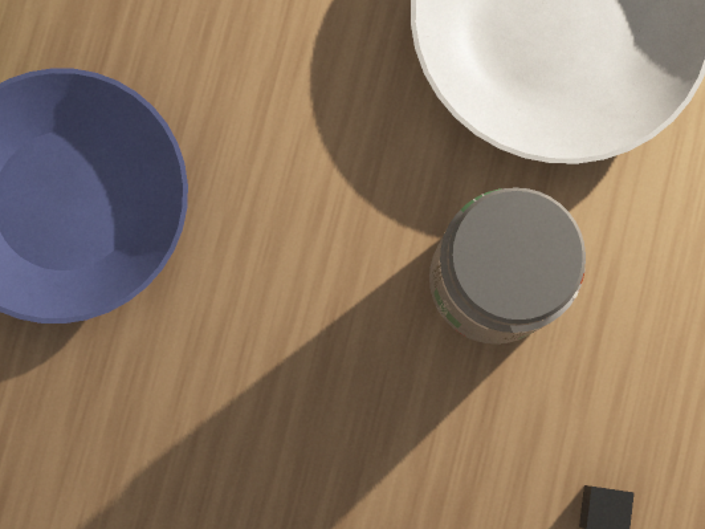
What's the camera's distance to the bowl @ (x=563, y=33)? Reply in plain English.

Somewhere near 86.3 cm.

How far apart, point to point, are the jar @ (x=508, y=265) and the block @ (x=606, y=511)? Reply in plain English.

Around 16.8 cm, point to point.

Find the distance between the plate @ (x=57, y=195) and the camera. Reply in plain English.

Maybe 84.6 cm.

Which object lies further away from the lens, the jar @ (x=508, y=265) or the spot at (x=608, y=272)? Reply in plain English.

Farther: the spot at (x=608, y=272)

